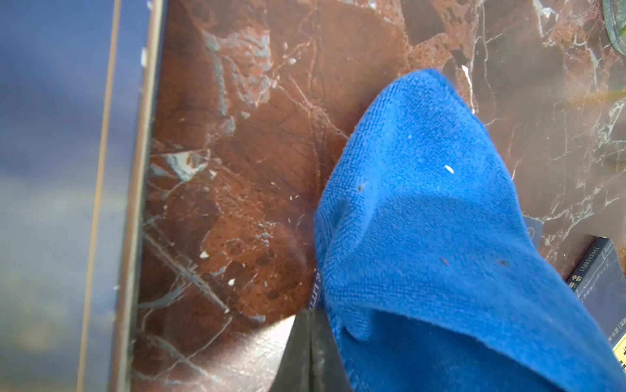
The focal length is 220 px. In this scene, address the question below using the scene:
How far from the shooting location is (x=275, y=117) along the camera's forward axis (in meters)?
0.090

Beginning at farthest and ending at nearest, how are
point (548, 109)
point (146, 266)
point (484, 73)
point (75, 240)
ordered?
point (548, 109), point (484, 73), point (146, 266), point (75, 240)

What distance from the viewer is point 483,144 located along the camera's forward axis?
0.123m

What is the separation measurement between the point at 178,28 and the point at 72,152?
0.166 ft

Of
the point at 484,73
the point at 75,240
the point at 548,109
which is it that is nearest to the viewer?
the point at 75,240

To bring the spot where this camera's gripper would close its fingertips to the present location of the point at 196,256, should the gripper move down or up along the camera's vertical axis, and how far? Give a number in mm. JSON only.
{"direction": "up", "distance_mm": 28}

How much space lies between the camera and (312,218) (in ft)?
0.332

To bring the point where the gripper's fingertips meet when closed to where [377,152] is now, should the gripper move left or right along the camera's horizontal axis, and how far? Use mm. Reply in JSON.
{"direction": "right", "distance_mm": 29}

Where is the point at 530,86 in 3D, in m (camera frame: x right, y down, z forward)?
(0.152, -0.070, 0.151)

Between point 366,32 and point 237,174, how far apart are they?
0.084 meters

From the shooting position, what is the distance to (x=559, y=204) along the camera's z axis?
0.186 metres

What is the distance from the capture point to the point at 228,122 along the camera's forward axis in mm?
84

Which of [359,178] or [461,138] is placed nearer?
[359,178]

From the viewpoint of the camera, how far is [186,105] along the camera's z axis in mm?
78

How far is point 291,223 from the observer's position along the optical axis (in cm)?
9.8

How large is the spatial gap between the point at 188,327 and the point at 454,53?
181 mm

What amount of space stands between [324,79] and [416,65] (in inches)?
2.10

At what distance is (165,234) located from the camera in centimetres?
8.1

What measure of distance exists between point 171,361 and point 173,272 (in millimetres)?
34

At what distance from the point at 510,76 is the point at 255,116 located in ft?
0.545

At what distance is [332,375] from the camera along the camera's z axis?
61 millimetres

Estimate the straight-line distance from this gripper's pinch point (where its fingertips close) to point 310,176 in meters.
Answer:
0.058

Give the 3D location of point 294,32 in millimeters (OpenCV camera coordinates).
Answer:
(-7, -61, 89)

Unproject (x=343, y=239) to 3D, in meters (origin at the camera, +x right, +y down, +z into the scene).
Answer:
(0.013, 0.018, 0.091)

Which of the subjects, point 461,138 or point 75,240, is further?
point 461,138

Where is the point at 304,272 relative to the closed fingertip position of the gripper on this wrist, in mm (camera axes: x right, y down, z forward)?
(-3, -16, 8)

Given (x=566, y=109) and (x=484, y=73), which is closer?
(x=484, y=73)
